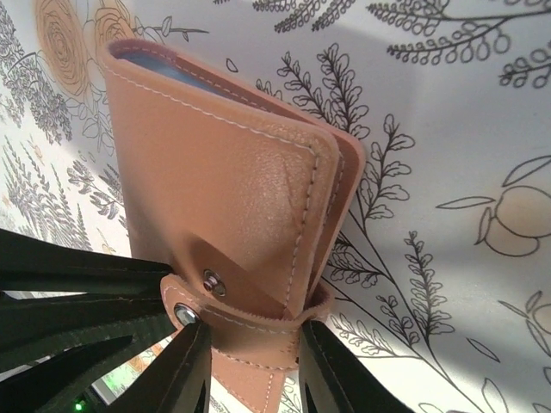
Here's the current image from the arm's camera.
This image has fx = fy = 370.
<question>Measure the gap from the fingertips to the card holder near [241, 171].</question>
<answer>From the end effector fingertips to the card holder near [241, 171] it is 47 millimetres.</answer>
